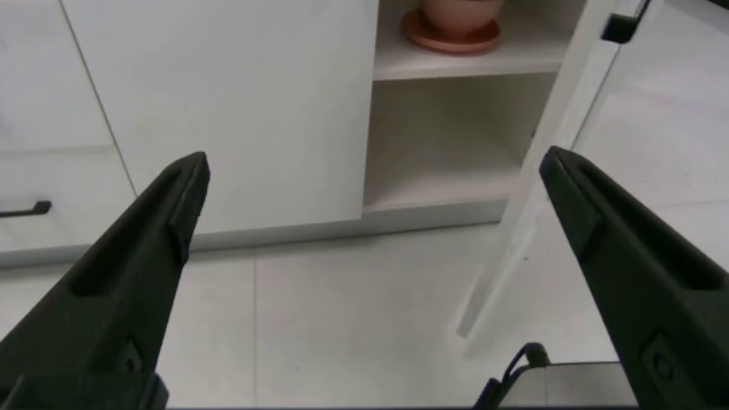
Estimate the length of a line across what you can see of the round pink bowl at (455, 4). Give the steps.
Real size ≈ 12.9 cm
Opposite edges: (421, 4), (502, 4)
Size in the image = 502 - 421 = 81 px
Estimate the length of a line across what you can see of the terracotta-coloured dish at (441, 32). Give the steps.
Real size ≈ 16.5 cm
Opposite edges: (400, 25), (498, 42)
Size in the image = √((498 - 400)² + (42 - 25)²) = 99 px
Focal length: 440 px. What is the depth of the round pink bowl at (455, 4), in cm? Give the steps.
Depth = focal length × real size / size in the image = 440 × 12.9 / 81 = 70.1 cm
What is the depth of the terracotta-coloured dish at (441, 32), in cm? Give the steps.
Depth = focal length × real size / size in the image = 440 × 16.5 / 99 = 73.3 cm
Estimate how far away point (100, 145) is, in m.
0.663
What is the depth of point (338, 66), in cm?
64.2
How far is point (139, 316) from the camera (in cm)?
8.6
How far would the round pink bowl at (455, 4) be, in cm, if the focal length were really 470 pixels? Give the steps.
Depth = focal length × real size / size in the image = 470 × 12.9 / 81 = 74.9 cm
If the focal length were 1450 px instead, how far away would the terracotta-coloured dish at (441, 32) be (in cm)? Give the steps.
Depth = focal length × real size / size in the image = 1450 × 16.5 / 99 = 241.7 cm
